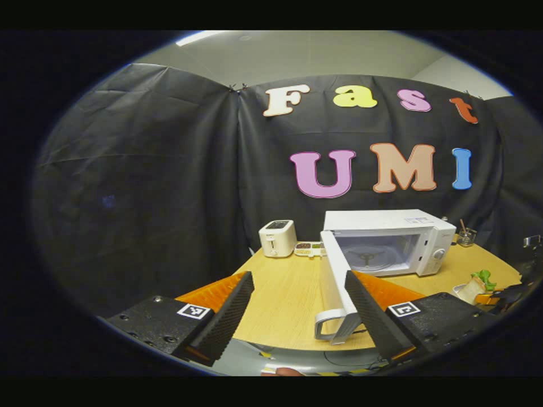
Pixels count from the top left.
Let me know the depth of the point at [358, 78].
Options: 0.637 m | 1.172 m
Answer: 0.637 m
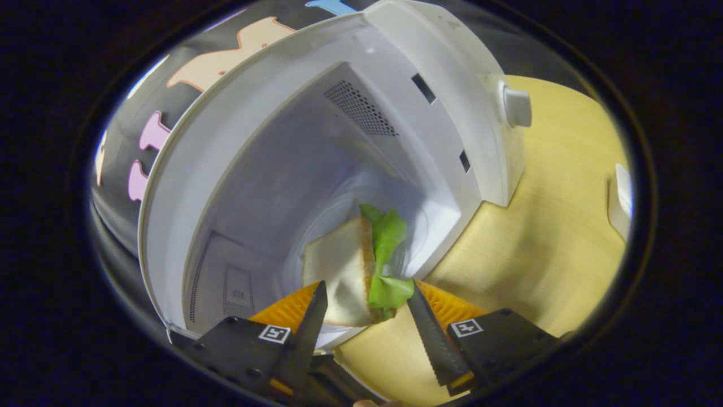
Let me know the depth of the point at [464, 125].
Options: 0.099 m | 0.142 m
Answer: 0.099 m
